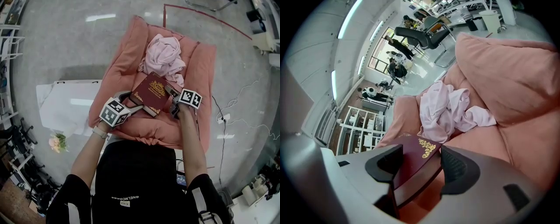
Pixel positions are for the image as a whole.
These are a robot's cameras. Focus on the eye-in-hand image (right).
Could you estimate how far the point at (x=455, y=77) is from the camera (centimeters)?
31.3cm or so.
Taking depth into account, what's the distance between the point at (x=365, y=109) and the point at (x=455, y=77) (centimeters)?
Best guess: 487.2cm.
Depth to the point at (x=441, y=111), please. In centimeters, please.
The camera is 29.7cm from the point at (x=441, y=111).
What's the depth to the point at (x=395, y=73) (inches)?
Approximately 94.1in.
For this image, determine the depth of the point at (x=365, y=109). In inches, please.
It's about 135.4in away.
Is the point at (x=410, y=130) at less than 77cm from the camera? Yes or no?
yes
